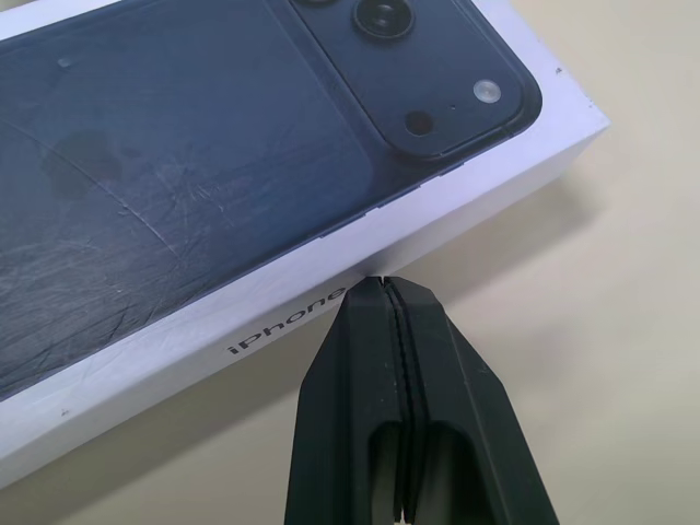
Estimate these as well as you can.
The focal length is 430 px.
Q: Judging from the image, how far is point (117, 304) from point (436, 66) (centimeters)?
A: 8.7 cm
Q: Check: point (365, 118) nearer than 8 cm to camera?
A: No
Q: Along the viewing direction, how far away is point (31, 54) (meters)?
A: 0.094 m
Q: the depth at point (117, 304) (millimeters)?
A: 82 mm
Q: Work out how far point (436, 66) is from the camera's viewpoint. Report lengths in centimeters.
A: 10.0 cm
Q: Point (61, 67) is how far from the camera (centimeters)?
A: 9.5 cm
